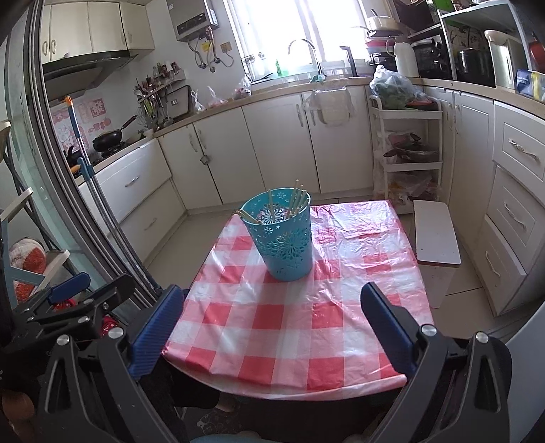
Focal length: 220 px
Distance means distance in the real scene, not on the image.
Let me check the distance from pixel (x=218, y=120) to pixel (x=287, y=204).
107.9 centimetres
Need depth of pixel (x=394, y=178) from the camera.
108.7 centimetres
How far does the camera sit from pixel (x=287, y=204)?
46.9 centimetres
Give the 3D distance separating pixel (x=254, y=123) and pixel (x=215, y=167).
43.0 centimetres
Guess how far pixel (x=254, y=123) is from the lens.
125.0 centimetres
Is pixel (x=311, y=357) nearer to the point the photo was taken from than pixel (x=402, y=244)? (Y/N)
Y
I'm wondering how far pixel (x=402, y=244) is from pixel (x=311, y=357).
32.0 centimetres
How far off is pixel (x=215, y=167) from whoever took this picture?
147.9 centimetres
